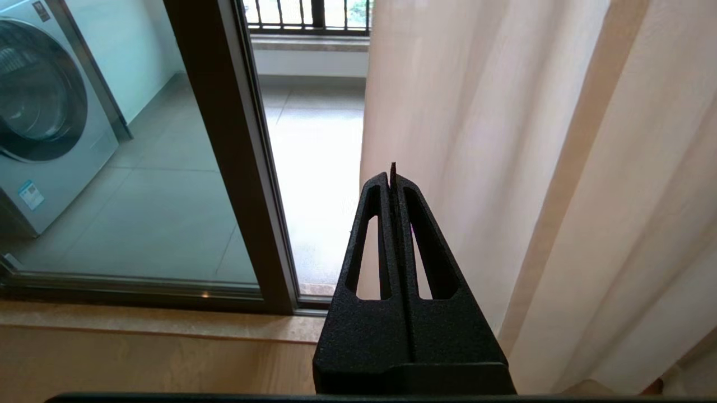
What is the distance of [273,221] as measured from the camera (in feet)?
2.956

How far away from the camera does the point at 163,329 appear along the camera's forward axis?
1.162 meters

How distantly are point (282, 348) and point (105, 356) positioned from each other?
54.2 cm

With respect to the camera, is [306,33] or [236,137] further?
[306,33]

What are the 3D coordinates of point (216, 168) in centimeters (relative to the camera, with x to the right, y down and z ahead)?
(-31.3, -9.0, 81.0)

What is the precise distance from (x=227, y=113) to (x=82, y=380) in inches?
38.52

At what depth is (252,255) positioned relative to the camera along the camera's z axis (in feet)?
3.212

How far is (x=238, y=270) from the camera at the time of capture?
110.9 cm

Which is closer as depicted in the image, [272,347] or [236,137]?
[236,137]

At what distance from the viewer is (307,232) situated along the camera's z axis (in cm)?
148.1

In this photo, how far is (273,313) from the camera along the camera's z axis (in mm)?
1202

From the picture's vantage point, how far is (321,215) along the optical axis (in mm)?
1542

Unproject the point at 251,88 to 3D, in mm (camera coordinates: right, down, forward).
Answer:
(-200, -228, 689)

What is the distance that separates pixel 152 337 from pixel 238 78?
93.8 cm

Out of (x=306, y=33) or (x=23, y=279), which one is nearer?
(x=23, y=279)

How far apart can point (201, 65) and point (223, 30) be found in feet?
0.245

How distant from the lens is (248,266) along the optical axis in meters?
1.085
